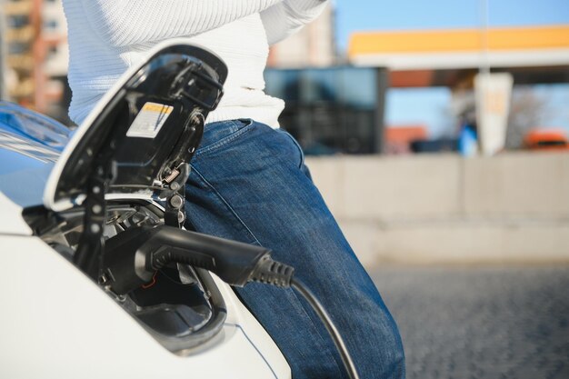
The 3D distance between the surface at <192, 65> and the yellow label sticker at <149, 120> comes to 0.1 meters.
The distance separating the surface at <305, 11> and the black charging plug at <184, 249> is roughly 0.6 meters.
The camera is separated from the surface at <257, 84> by 1.7 meters.
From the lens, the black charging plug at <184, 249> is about 1.5 meters away.
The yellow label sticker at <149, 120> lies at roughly 1.4 meters from the camera.
